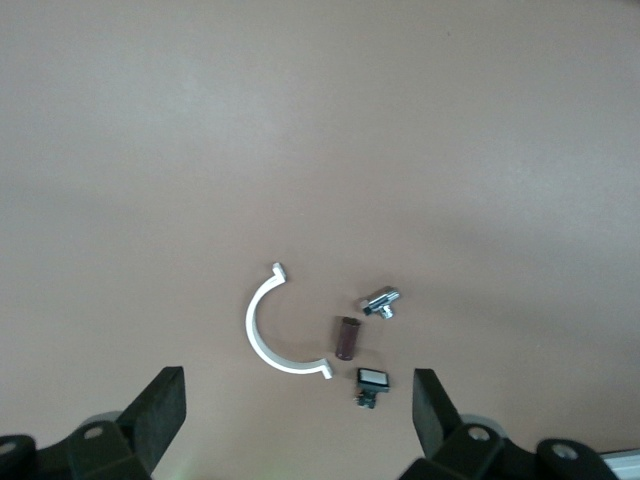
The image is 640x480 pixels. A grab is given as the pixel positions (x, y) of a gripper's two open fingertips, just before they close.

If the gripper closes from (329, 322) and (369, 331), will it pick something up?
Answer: Yes

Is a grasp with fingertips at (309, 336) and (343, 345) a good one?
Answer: No

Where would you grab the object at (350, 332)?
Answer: [[332, 334], [361, 339]]

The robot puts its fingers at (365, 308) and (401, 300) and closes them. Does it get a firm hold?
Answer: No

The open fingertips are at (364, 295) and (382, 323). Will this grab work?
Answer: Yes

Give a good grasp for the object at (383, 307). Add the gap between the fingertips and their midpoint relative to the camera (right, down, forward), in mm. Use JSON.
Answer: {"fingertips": [[373, 289], [392, 318]], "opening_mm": 57, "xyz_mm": [93, 94, 604]}

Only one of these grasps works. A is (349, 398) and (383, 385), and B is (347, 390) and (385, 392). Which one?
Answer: B

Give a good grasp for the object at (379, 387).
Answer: [[354, 386], [392, 384]]

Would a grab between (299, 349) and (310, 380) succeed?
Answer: Yes

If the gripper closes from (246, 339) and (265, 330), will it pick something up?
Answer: Yes

